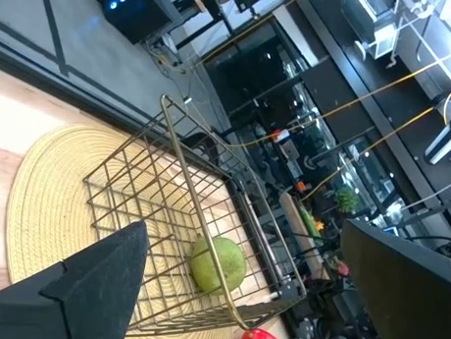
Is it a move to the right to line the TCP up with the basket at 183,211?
No.
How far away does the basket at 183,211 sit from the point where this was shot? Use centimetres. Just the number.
50.6
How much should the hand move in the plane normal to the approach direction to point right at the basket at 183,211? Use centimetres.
6.2 left / 16.5 down
